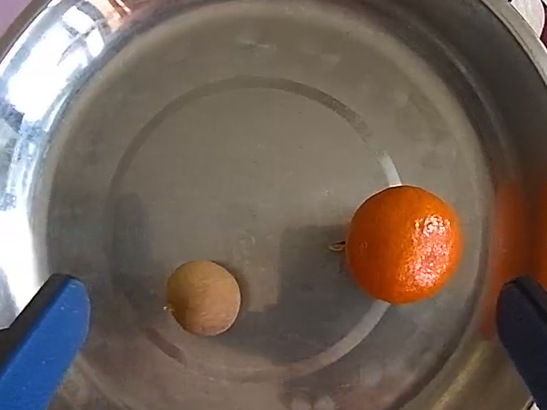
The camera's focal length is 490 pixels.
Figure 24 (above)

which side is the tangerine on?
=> right
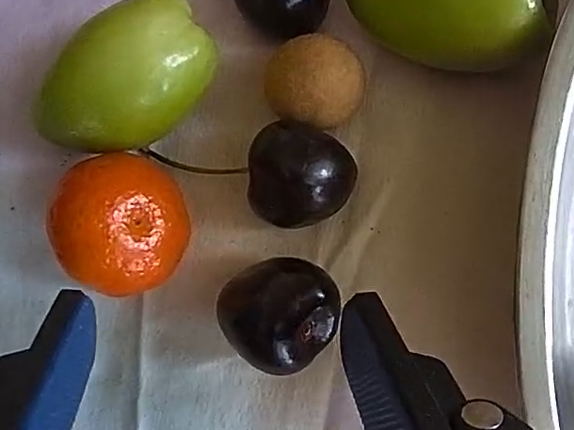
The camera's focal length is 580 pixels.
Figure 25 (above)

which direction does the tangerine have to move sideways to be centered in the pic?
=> right
